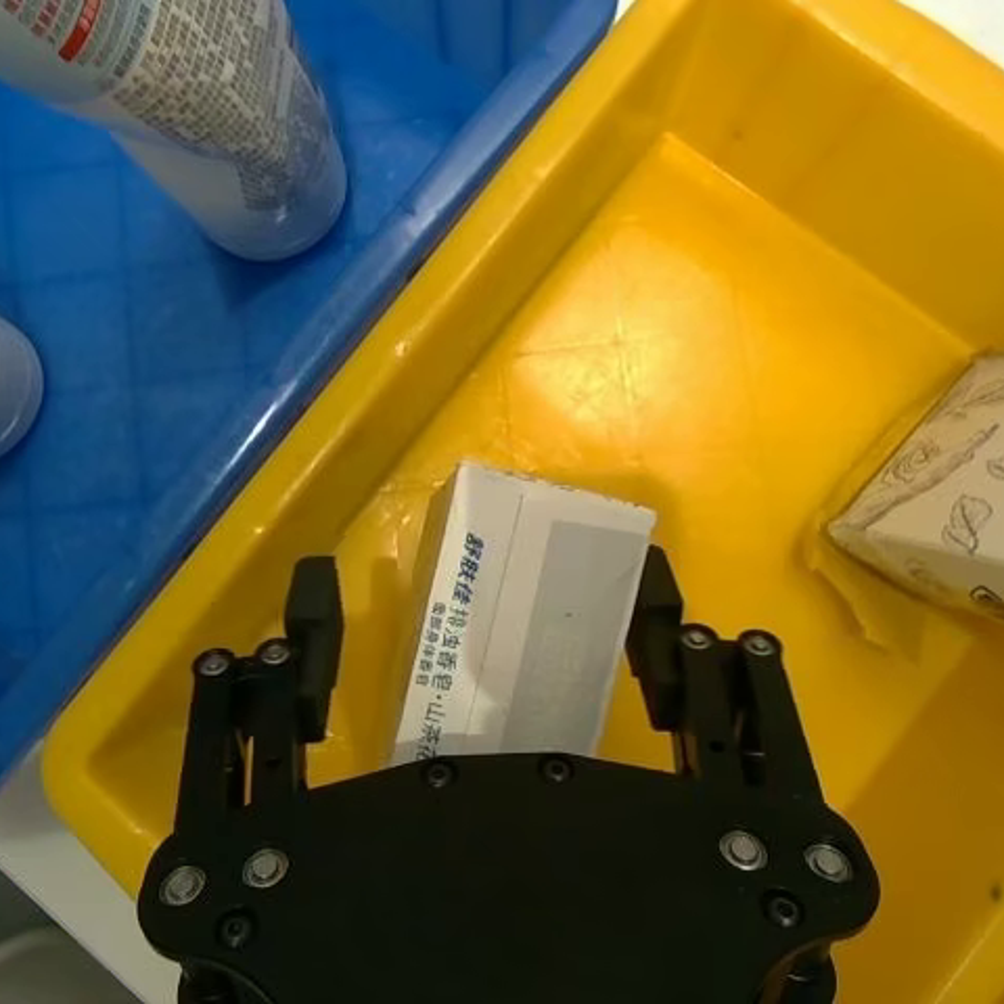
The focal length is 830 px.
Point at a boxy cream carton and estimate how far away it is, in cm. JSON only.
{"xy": [540, 626], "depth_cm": 12.4}
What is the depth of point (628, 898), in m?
0.097
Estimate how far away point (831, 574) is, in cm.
22.0
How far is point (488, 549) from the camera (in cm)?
12.3
